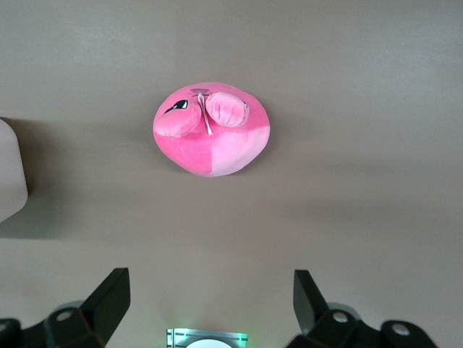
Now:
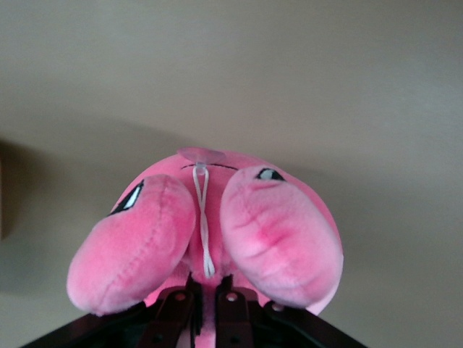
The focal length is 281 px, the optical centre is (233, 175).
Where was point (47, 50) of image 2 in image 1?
[31, 49]
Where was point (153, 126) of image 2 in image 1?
[112, 87]
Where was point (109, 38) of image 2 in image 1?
[70, 32]
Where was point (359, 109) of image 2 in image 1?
[247, 42]
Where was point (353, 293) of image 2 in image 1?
[284, 183]
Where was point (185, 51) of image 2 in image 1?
[121, 29]
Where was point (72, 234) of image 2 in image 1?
[75, 180]
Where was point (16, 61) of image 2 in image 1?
[12, 61]
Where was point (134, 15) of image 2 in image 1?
[82, 12]
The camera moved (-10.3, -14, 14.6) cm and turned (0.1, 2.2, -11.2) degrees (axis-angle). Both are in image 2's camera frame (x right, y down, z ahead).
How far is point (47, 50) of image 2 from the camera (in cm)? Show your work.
In image 1: (31, 49)
Lens distortion: small
With the camera's turn undone = (31, 49) rotated by (-0.1, -2.2, 11.2) degrees = (44, 7)
Parallax in y = 7 - 50 = -43 px
Pixels from centre = 7 - 175 = -168 px
Depth = (focal length * move down - pixels from centre * move ahead) / parallax = (281 * (-14) - (-168) * 14.6) / (-43) = (-3934 - (-2452.8)) / (-43) = -1481.2 / (-43) = 34.4 cm
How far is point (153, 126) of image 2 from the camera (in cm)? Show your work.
In image 1: (112, 87)
Lens distortion: small
With the camera's turn undone = (112, 87) rotated by (-0.1, -2.2, 11.2) degrees = (119, 63)
Parallax in y = 63 - 126 = -63 px
Pixels from centre = 63 - 175 = -112 px
Depth = (focal length * move down - pixels from centre * move ahead) / parallax = (281 * (-14) - (-112) * 14.6) / (-63) = (-3934 - (-1635.2)) / (-63) = -2298.8 / (-63) = 36.5 cm
